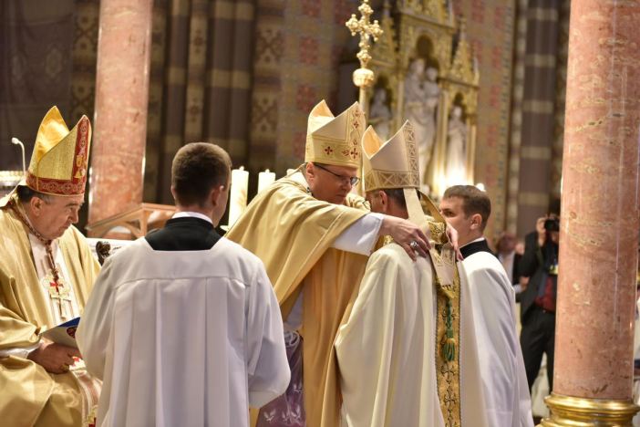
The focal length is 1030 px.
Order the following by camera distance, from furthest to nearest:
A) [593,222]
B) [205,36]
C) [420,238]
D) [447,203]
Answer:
[205,36]
[593,222]
[447,203]
[420,238]

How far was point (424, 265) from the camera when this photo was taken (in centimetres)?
381

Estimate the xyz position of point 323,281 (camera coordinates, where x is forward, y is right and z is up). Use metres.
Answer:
(4.16, 0.01, -0.27)

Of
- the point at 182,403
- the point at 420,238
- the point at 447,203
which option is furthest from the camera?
the point at 447,203

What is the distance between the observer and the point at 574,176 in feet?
20.8

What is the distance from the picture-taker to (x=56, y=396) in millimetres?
3791

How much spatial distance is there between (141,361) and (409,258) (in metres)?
1.16

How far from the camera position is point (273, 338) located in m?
3.12

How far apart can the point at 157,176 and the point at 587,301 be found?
6352mm

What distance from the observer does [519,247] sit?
12758mm

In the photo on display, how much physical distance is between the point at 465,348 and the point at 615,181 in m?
2.62

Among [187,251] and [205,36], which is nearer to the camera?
[187,251]

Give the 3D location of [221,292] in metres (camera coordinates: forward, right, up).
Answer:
(3.05, -0.29, -0.23)

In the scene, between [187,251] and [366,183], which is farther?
[366,183]

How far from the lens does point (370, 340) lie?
3.76 metres

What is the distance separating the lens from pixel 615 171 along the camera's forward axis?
6.23 metres

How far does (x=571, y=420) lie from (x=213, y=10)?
6.94 meters

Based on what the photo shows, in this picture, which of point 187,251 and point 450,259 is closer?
point 187,251

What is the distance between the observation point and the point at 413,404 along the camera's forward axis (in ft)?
12.5

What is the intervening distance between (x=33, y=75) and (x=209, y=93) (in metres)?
1.93

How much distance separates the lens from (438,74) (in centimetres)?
1293

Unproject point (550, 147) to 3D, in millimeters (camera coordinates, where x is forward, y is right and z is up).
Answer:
(15375, 3429, 984)

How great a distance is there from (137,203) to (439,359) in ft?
16.7
